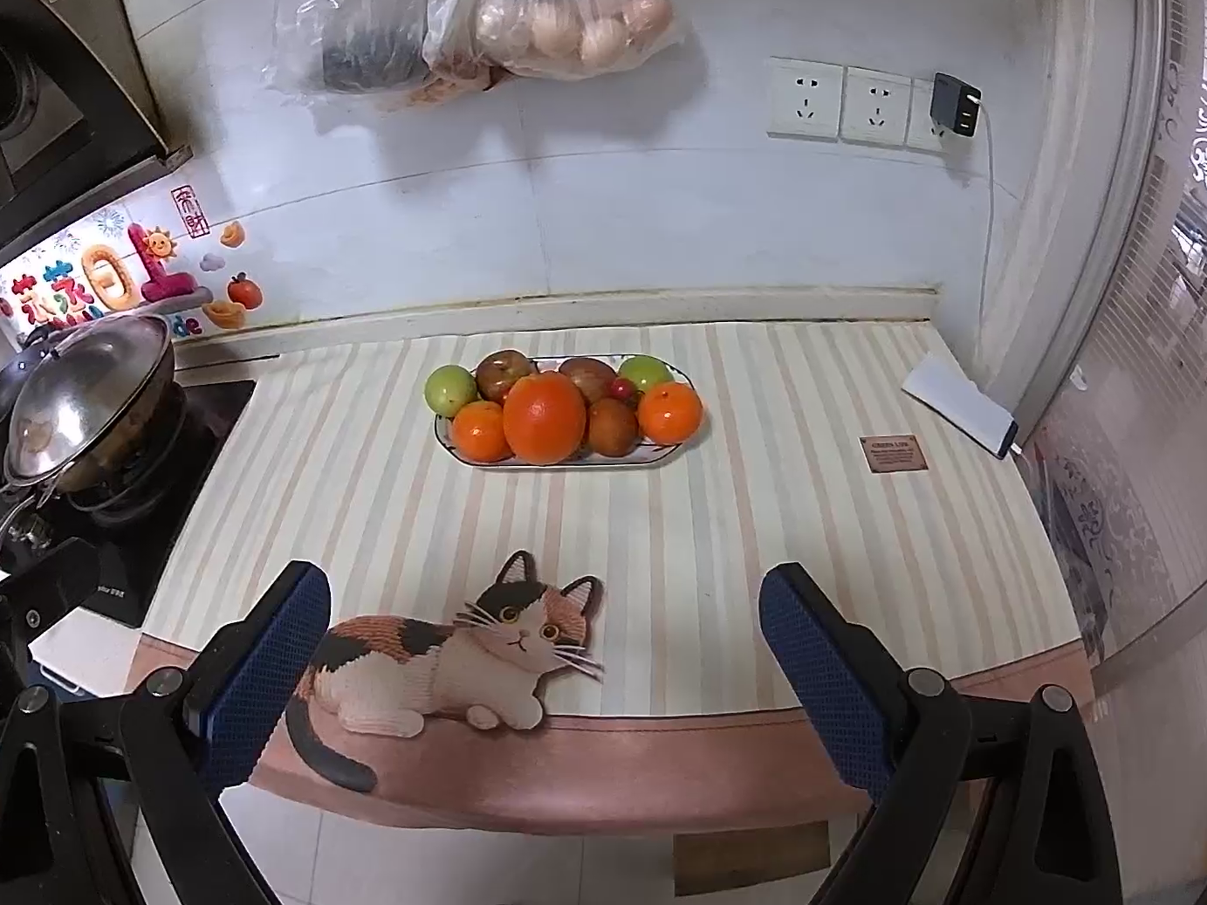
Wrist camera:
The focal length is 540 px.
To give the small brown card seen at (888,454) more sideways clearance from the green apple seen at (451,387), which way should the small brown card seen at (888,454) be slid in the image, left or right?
right
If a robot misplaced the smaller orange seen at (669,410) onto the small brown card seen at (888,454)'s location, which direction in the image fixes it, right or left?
left
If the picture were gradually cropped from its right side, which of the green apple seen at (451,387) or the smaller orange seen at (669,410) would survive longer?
the green apple
